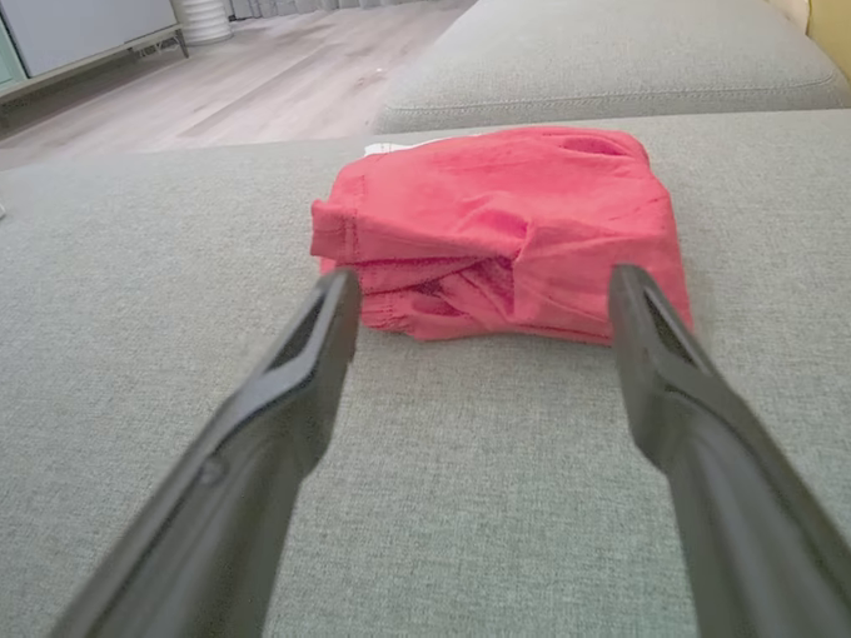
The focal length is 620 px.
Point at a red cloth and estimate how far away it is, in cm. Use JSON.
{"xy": [482, 227], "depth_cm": 24.7}
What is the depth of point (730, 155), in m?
0.383
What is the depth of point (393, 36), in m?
2.908
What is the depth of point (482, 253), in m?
0.233
